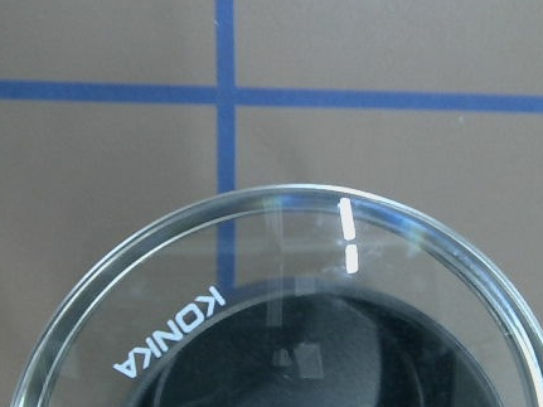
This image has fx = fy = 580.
Question: Can you tell how far the spot at (365, 73) is from the camera? No need to be exact. Reply in plain English.
Answer: That's 33 cm.

Question: Camera distance of the spot at (192, 101)? No need to be exact. Reply in plain English.
Answer: The spot at (192, 101) sits about 32 cm away.

Question: Tell me the distance from the camera to the spot at (86, 286). No need to be exact. Reply in plain English.
Answer: I'd estimate 20 cm.

Question: Work out how far the spot at (301, 17) is from the camera's viewpoint. No need to be exact. Reply in plain English.
Answer: Estimated at 32 cm.

Question: camera to the spot at (1, 174) distance pls
No need to be exact. Reply in plain English.
Answer: Its depth is about 31 cm.

Question: How far is the spot at (86, 286) located from the spot at (258, 34)? No need to be exact. Reply in plain English.
Answer: ~18 cm

Question: Quick one: depth of the spot at (106, 90)? No need to be exact. Reply in plain English.
Answer: Roughly 31 cm.

